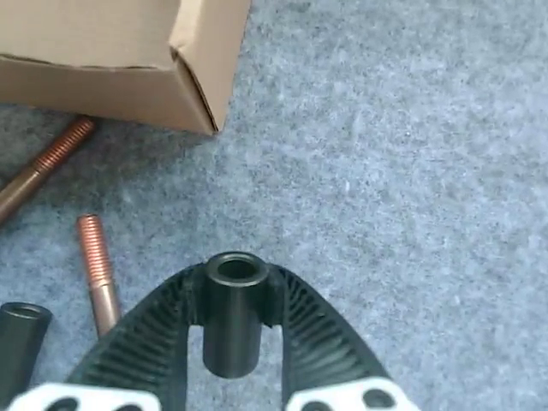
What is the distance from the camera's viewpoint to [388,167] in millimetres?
160

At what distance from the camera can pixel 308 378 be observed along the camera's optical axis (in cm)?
8.1

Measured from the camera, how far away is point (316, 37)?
16.9 cm

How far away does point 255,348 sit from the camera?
116 millimetres

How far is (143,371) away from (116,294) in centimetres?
7.7

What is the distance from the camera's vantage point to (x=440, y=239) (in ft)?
0.51

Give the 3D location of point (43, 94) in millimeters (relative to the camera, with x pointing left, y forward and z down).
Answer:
(79, 139, -37)

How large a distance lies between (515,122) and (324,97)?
0.261 ft

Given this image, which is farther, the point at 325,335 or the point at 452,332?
the point at 452,332

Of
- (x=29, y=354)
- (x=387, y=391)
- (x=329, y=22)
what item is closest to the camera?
(x=387, y=391)

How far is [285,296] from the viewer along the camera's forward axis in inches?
4.22

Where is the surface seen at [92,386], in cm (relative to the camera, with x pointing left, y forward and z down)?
(3.4, 7.6, 3.6)

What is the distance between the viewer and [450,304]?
0.15 metres

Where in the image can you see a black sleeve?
(230,316)

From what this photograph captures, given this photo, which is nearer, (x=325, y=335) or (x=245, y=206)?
(x=325, y=335)

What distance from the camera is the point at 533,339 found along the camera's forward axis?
149mm

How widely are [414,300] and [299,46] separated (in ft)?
0.38

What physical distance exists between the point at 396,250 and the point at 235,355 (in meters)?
0.08
